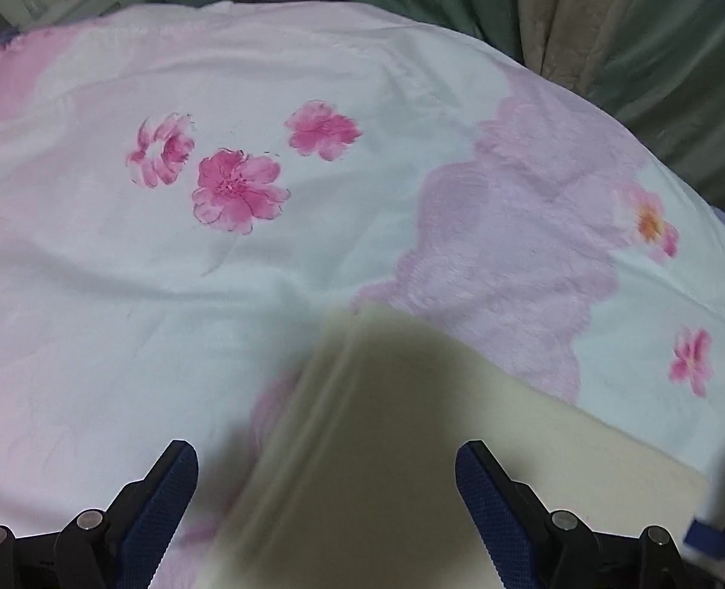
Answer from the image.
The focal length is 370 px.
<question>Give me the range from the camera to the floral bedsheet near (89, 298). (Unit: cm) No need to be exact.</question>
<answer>15 centimetres</answer>
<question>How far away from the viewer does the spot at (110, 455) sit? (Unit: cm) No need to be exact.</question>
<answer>12 centimetres</answer>
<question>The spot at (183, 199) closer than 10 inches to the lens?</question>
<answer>yes</answer>
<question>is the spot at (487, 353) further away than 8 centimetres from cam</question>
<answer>yes</answer>
